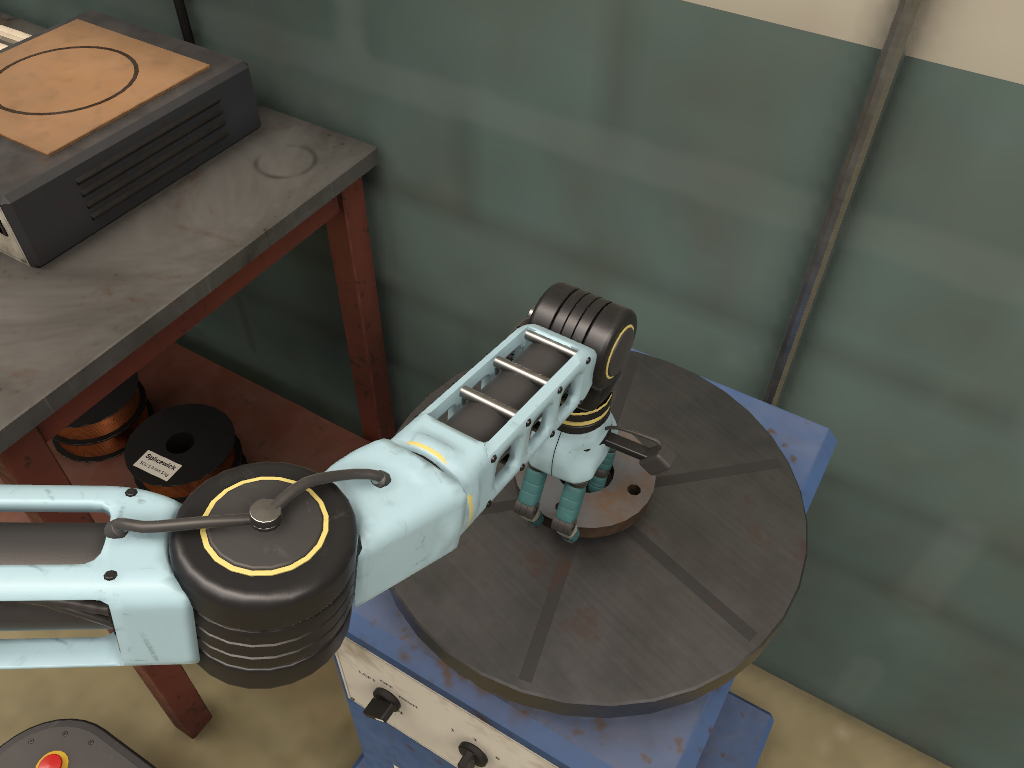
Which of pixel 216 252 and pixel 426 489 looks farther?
pixel 216 252

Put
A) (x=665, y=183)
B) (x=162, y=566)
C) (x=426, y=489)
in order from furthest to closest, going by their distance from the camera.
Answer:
(x=665, y=183) > (x=426, y=489) > (x=162, y=566)

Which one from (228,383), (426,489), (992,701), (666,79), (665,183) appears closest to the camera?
(426,489)

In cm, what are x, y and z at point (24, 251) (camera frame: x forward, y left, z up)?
(105.9, 60.6, 16.5)

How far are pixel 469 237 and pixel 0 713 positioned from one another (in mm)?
1243

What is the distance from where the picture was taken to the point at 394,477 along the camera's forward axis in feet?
1.561

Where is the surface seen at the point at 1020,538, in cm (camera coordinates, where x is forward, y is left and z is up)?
(112.7, -67.3, -20.5)

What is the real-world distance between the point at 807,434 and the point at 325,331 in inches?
40.16

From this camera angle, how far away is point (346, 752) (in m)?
1.537

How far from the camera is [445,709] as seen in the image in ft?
2.778

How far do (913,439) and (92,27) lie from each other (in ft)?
4.375

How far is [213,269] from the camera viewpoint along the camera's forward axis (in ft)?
3.586

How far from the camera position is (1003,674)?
1309 millimetres

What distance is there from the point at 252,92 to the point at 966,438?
1.105 metres

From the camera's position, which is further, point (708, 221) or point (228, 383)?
point (228, 383)

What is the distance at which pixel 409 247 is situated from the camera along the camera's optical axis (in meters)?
1.409

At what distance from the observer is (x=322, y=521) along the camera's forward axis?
0.430 metres

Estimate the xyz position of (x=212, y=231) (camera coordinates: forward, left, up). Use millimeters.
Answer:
(1146, 403, 205)

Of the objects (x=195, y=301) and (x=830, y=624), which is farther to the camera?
(x=830, y=624)

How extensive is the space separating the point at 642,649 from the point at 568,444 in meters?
0.205

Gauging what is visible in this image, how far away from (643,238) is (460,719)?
25.46 inches

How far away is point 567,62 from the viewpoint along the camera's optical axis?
1.032 metres

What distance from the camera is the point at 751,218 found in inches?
40.73
